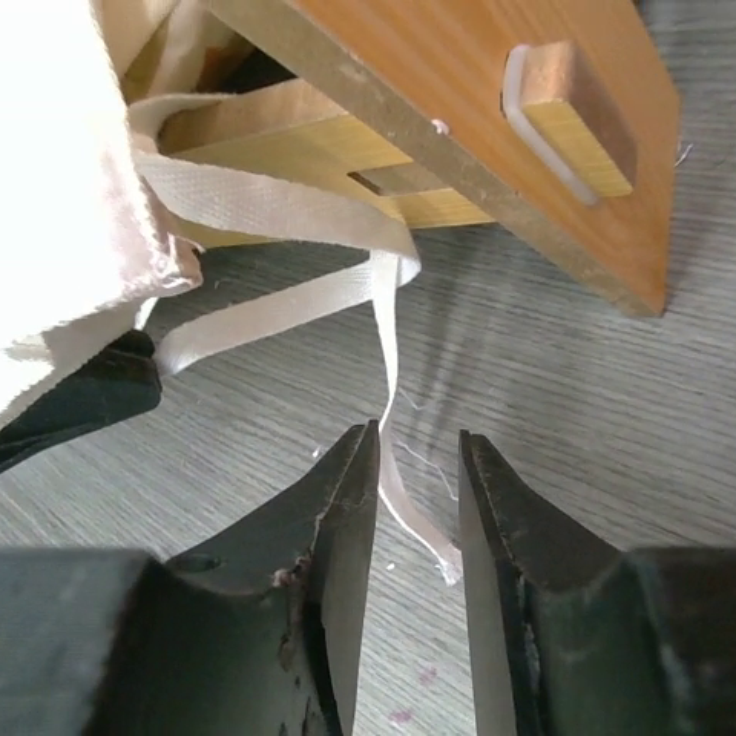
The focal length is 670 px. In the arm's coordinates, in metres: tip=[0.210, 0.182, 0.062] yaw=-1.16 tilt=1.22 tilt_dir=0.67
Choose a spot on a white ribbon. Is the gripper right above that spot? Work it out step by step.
White ribbon: pixel (220, 198)
Where the gripper would land: (520, 466)
Error right in the image ≈ 0.007 m (as if seen from straight overhead; perspective puts the point's pixel left of the landing spot)
Error up in the image ≈ 0.031 m
Image right, in the arm's axes = (cos(yaw), sin(yaw)) = (cos(-1.16), sin(-1.16)) = (0.399, -0.917)
Image up, in the arm's axes = (-sin(yaw), cos(yaw)) = (0.917, 0.399)
Move = error right * image right + error up * image up = 0.007 * (0.399, -0.917) + 0.031 * (0.917, 0.399) = (0.031, 0.006) m
New position = tip + move = (0.210, 0.182) + (0.031, 0.006) = (0.241, 0.188) m
Distance to move = sqrt(0.031^2 + 0.006^2) = 0.032 m
Lined up (within 0.02 m)? 0.032 >= 0.02, so no
